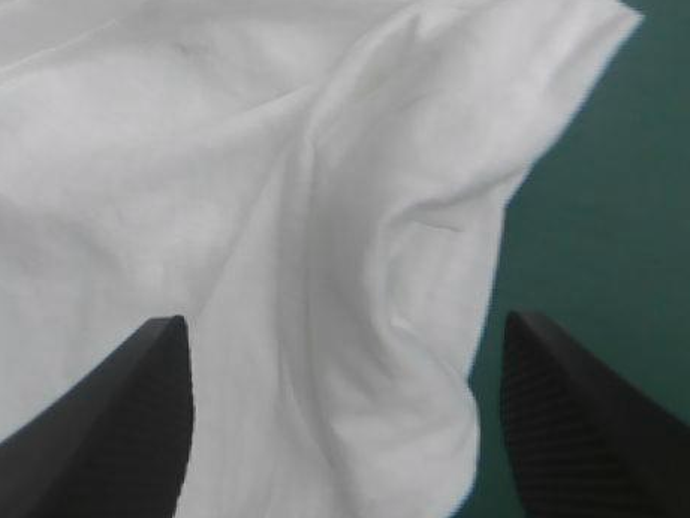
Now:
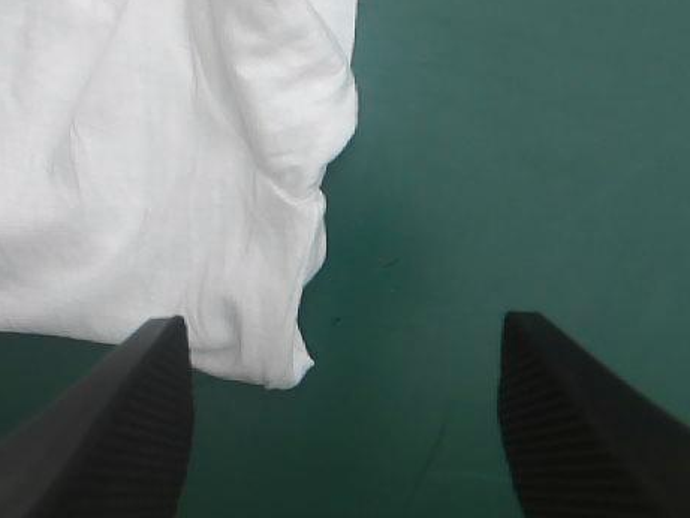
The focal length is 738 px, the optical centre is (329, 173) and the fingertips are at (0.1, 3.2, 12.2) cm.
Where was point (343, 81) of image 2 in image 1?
[463, 424]
